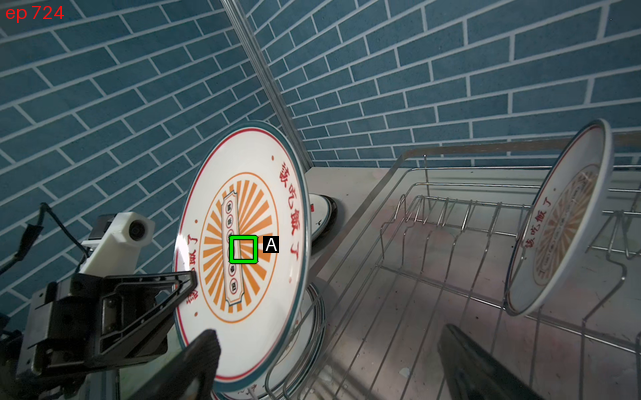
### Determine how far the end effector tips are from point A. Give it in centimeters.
10.7

